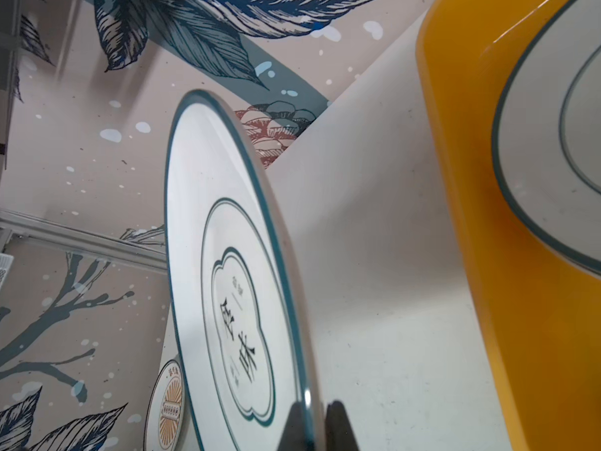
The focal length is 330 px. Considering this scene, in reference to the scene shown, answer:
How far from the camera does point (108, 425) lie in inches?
28.70

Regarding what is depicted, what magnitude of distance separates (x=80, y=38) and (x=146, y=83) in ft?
0.287

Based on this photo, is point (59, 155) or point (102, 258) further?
point (102, 258)

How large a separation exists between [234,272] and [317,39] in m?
0.386

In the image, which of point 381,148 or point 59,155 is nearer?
point 381,148

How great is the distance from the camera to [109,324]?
804mm

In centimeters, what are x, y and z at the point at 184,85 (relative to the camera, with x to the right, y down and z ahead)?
(-17.1, -19.5, 50.9)

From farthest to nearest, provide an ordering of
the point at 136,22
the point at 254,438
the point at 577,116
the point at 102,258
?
the point at 102,258, the point at 136,22, the point at 577,116, the point at 254,438

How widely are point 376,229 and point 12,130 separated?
0.614 metres

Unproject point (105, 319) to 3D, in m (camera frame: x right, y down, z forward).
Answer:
(-0.451, 0.206, 0.802)

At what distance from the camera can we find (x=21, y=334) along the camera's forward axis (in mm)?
704

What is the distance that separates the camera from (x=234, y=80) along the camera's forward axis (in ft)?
1.635

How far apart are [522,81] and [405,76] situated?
7.52 inches

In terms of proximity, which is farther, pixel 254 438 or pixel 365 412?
pixel 365 412

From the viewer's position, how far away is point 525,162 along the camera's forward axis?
0.649ft

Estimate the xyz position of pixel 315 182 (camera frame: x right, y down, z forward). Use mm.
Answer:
(23, -57, 475)

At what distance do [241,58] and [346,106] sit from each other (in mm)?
159

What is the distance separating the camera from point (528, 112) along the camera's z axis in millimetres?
205

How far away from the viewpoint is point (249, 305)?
0.486 feet

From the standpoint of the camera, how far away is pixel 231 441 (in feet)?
0.567

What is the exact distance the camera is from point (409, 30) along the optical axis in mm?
404

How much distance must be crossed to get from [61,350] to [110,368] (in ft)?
0.338

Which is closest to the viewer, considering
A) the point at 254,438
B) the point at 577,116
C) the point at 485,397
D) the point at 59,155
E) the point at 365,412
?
the point at 254,438
